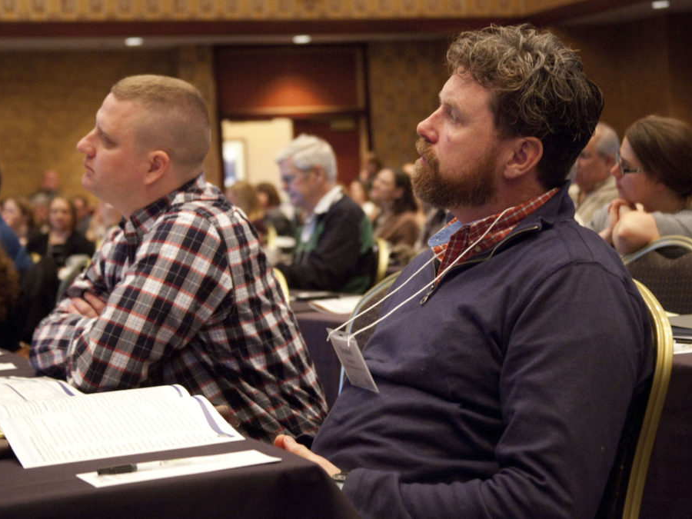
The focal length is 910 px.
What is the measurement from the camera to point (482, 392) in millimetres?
1275

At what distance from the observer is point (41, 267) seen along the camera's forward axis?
161 inches

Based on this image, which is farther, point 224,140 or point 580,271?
point 224,140

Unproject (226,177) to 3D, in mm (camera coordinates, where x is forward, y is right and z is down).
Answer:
(13643, -1805, -1230)

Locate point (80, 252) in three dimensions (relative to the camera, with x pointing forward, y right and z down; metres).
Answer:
(6.66, -1.96, -0.05)

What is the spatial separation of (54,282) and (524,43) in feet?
10.5

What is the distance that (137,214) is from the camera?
2076 mm

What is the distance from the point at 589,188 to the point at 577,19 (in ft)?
25.4

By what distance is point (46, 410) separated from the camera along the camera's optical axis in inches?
54.4

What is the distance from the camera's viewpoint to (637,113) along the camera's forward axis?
1226 cm

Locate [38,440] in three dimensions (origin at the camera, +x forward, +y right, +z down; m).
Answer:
(1.25, -0.43, 0.25)

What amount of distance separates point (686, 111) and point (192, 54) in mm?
6501

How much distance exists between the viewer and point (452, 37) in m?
1.59

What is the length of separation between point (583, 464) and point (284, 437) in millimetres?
531

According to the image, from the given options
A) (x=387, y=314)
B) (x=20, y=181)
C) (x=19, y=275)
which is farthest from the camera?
(x=20, y=181)

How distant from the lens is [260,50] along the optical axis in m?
12.5

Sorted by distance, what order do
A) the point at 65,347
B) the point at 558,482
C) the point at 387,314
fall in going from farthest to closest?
the point at 65,347 > the point at 387,314 > the point at 558,482

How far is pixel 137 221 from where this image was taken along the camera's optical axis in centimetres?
208

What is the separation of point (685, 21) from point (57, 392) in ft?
37.9

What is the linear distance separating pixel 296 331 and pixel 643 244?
131 cm

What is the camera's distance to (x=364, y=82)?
12926mm

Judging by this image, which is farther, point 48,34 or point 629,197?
point 48,34

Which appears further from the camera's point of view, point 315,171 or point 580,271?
point 315,171
